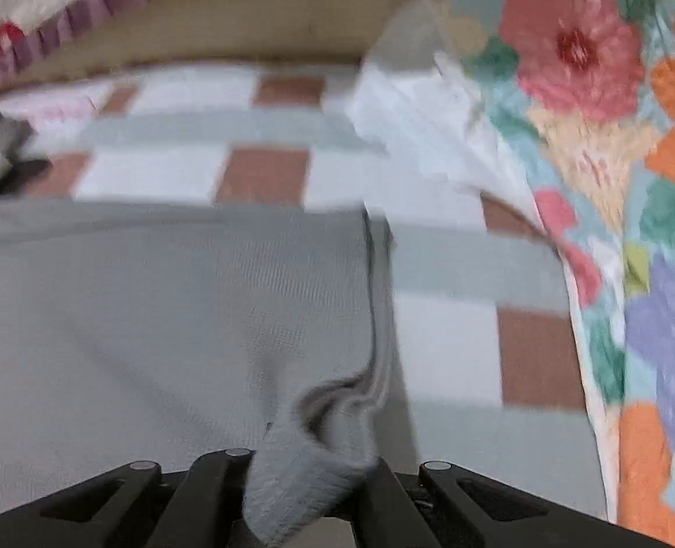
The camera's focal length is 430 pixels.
| measured depth of the spot at pixel 259,309 | 0.258m |
| depth of the grey knit garment at 135,306 | 0.258m |
| sensor-to-checked blanket at 450,330 distance | 0.263m |
| the spot at pixel 663,355 range from camera | 0.226m |
| range the checked blanket at 450,330 to the spot at pixel 116,303 | 0.217m |
| farther one between the spot at pixel 652,445 and the spot at pixel 394,27 | the spot at pixel 394,27 |
| camera range to the spot at pixel 314,204 | 0.317m |
| which farther the spot at pixel 116,303 vs the spot at pixel 312,82 | the spot at pixel 312,82 |
